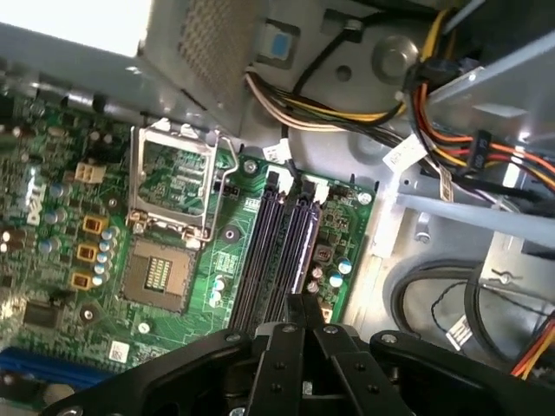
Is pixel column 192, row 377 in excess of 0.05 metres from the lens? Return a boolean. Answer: true
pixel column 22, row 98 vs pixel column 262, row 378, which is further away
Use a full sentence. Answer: Measured from the camera, the farther of pixel column 22, row 98 and pixel column 262, row 378 is pixel column 22, row 98.
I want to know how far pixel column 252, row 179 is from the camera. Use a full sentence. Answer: Measured from the camera, pixel column 252, row 179 is 0.209 metres away.
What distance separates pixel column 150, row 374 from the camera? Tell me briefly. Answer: Pixel column 150, row 374 sits 0.088 metres from the camera.
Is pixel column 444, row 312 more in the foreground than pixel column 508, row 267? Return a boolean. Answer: false
